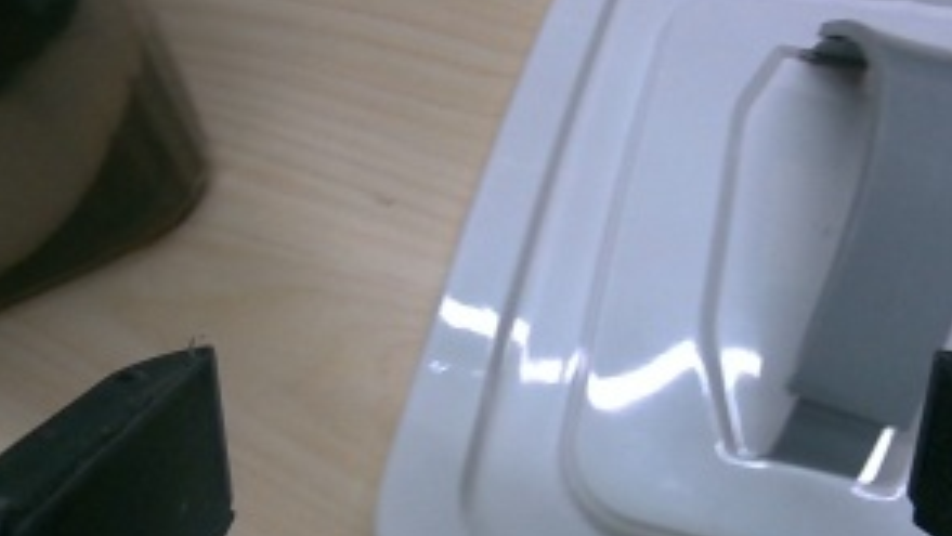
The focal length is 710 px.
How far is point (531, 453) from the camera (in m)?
0.16
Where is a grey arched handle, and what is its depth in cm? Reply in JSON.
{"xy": [888, 303], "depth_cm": 13.1}
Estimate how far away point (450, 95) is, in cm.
21.6
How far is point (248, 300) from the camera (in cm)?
18.4
